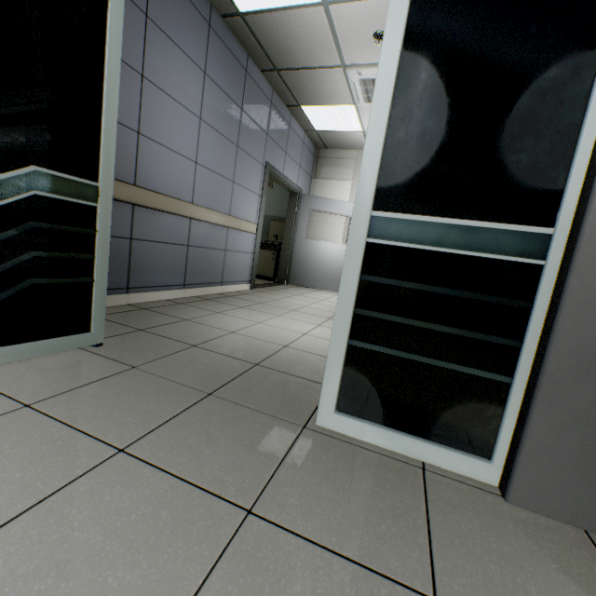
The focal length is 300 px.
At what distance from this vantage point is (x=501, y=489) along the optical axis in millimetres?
1099

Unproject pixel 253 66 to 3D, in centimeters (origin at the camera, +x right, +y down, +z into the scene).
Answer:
(-63, -327, 421)

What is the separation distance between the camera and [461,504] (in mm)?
1015

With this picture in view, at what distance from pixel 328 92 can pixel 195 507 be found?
17.9ft

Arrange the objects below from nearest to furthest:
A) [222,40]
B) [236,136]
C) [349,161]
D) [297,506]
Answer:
[297,506]
[222,40]
[236,136]
[349,161]

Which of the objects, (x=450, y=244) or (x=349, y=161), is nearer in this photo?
(x=450, y=244)

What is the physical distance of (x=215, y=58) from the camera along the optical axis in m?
3.49

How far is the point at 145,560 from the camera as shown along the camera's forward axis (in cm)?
69

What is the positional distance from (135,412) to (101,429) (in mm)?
149

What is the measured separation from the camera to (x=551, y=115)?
1004mm

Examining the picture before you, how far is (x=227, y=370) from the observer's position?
1.80m

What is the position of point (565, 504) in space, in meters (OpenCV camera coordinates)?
(0.90, 0.69, 1.00)

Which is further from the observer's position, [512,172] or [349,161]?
[349,161]

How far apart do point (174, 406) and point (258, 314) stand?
2.13 m

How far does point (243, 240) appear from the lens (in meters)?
4.85

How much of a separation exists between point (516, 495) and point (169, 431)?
1279 millimetres

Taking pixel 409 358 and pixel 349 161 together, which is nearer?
pixel 409 358

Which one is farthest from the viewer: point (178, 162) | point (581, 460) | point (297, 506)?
point (178, 162)

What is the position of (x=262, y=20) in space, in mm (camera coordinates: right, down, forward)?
(-410, -3167, 3406)

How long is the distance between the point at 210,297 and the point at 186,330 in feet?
5.24

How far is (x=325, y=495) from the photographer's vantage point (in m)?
0.96

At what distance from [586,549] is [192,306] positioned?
10.5ft

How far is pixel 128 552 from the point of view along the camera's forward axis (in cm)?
70
